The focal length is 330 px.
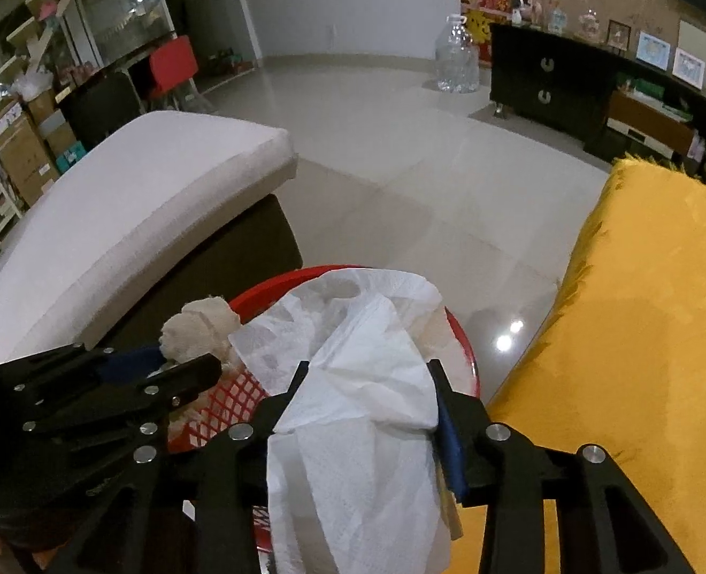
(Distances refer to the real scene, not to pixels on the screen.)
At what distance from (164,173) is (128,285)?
0.171 meters

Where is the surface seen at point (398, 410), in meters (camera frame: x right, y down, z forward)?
(0.012, 0.034, 0.086)

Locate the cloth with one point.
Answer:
[202, 324]

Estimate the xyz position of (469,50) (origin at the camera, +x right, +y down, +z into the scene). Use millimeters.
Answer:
(570, -1204, 1276)

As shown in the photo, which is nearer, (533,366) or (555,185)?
(533,366)

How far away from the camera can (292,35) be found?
2.338 meters

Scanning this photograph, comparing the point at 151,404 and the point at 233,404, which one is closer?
the point at 151,404

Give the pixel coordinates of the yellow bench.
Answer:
(667, 314)

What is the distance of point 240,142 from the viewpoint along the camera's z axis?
42.2 cm

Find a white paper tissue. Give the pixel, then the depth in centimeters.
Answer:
[368, 410], 8.3 centimeters

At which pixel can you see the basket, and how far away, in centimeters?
[223, 405], 24.3 centimeters

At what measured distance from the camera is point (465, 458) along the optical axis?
0.070 meters

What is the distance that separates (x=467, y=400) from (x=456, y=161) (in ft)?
3.538

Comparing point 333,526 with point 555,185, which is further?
point 555,185

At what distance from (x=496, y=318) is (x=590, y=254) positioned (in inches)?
16.93

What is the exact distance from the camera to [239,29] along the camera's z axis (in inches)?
104.57

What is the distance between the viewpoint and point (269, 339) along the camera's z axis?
143 millimetres

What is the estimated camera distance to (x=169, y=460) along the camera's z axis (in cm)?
6.7

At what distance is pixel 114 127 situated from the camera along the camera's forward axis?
5.013ft

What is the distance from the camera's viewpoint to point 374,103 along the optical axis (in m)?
1.474

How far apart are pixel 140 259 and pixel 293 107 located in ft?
5.375
